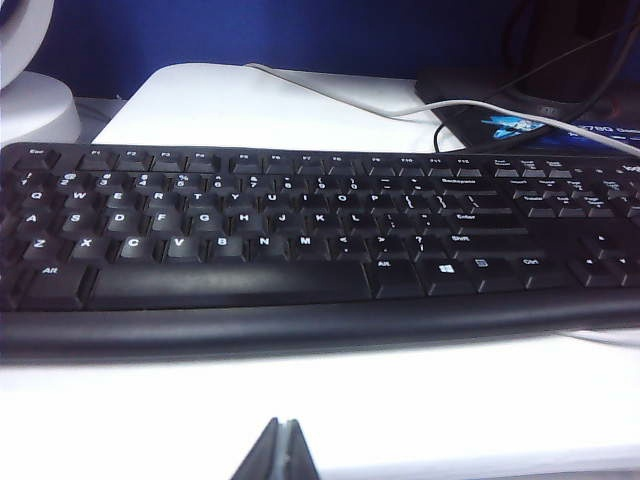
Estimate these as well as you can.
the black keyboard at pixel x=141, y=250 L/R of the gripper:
Left
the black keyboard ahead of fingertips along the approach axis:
103 millimetres
